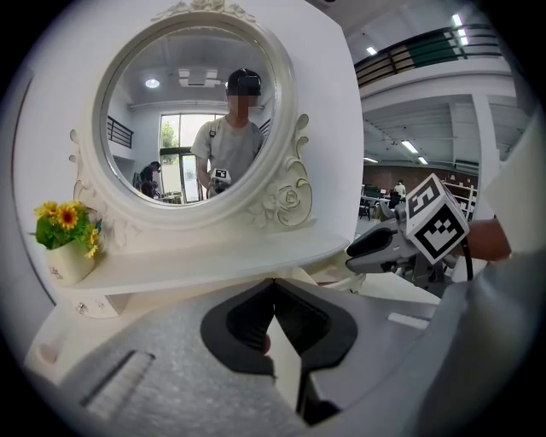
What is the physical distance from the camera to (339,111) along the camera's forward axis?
14.28 inches

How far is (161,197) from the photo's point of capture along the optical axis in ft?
0.796

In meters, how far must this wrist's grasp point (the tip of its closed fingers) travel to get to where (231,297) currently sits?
0.051

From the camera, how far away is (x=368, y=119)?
2.127 metres

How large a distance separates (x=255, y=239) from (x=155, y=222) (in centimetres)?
23.3

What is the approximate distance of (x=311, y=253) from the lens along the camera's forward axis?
0.835 ft

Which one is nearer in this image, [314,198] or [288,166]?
[288,166]

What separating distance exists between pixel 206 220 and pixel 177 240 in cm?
9.1

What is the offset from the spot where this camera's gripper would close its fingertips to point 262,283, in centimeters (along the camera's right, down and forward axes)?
(-1.6, -0.2, -1.6)

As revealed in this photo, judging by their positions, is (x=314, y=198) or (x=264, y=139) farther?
(x=314, y=198)

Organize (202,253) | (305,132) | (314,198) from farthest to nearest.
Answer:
(314,198), (305,132), (202,253)

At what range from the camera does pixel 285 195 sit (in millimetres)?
313

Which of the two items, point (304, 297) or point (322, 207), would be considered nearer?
point (304, 297)

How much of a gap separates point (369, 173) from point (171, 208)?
6140mm

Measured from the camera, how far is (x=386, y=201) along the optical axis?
13.020ft

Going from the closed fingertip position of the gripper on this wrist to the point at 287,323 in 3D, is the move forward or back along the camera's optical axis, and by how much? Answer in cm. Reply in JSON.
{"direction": "back", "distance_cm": 2.6}

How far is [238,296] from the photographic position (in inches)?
2.91

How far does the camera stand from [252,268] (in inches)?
8.50

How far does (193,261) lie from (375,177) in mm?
6135

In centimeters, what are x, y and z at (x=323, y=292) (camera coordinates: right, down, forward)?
(3.4, 5.1, 7.7)

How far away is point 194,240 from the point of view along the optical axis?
271mm

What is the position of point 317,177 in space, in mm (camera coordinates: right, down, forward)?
(141, -125, 383)

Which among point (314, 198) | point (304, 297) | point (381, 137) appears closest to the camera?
point (304, 297)

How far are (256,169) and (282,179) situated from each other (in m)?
0.077

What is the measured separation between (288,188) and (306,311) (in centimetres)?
28.9

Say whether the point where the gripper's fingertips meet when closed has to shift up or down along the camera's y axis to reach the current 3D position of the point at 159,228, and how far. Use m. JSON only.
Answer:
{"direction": "up", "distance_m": 0.031}

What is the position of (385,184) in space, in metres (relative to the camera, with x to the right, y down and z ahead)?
(4.426, -1.302, 4.051)
